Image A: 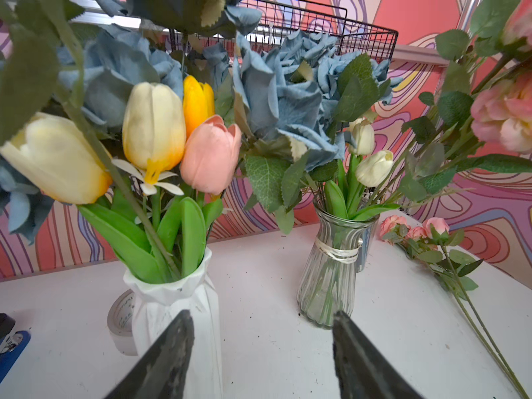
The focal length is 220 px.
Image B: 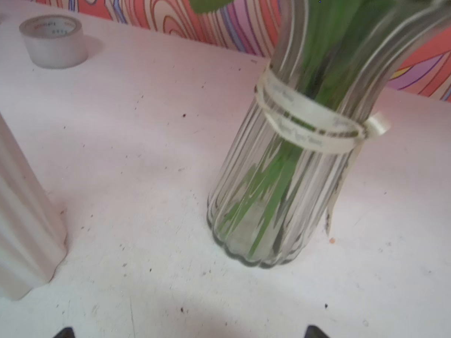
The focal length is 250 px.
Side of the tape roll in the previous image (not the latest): left.
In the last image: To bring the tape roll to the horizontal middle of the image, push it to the right.
